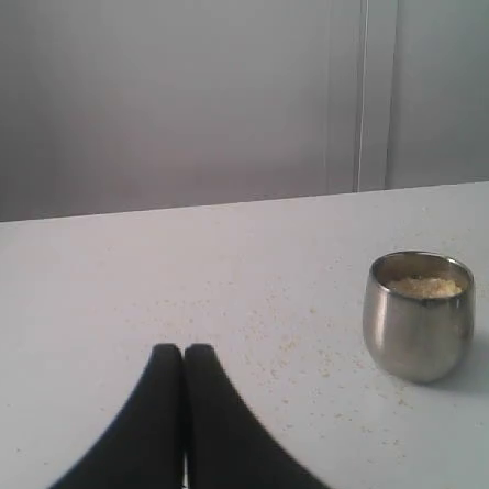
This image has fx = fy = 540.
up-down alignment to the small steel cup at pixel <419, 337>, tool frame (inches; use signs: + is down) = 4.6
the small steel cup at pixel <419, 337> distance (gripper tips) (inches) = 11.6
